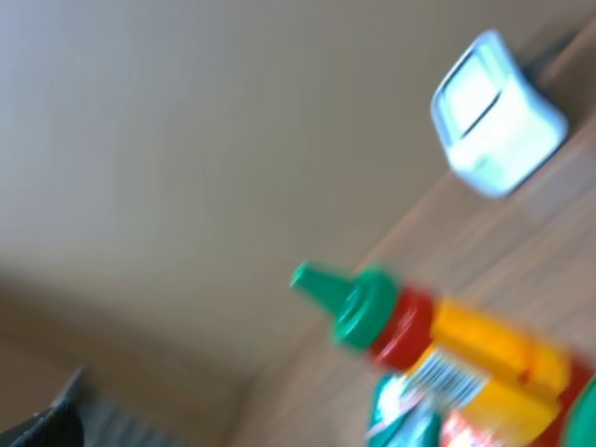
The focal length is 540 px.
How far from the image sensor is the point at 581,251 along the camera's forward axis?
351mm

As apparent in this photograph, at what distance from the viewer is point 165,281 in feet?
3.21

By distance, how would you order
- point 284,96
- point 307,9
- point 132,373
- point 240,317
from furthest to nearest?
point 132,373 > point 240,317 > point 284,96 > point 307,9

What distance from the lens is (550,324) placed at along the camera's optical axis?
1.125 feet

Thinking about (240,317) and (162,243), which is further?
(240,317)

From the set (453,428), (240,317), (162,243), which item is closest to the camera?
(453,428)

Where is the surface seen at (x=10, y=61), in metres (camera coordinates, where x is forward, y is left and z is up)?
(0.741, 0.377, 0.213)

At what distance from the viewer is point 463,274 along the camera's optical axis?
49.2cm

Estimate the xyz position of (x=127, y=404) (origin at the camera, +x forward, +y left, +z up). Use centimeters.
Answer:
(104.2, 32.3, -34.8)

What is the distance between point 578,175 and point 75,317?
3.208 feet

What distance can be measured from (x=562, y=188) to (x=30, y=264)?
3.179 ft

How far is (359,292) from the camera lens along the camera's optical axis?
236 mm

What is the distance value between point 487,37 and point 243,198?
42.0 centimetres

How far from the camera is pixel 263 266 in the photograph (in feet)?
2.91

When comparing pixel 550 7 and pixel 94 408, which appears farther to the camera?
pixel 94 408

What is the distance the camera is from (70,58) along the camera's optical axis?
0.71 metres

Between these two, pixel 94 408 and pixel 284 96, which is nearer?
pixel 94 408

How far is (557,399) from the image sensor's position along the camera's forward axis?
9.22 inches

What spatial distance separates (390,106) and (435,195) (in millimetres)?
125

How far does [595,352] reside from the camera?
29.5cm

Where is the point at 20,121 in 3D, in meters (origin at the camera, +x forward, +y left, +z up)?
(0.807, 0.398, 0.147)

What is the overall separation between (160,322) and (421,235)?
0.62 m

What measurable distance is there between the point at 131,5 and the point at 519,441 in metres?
0.61
